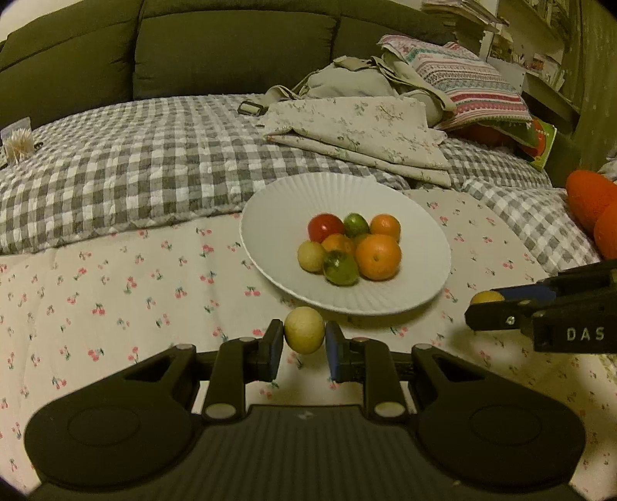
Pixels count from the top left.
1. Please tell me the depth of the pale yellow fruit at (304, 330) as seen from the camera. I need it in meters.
Its depth is about 0.15 meters.
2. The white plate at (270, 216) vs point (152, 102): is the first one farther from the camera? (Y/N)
N
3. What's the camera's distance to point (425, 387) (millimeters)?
Approximately 76 millimeters.
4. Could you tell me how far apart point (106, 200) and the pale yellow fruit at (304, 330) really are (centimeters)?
The distance is about 28 centimeters.
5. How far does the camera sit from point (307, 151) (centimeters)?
Maybe 37 centimeters.
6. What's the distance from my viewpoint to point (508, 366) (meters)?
About 0.21 meters.
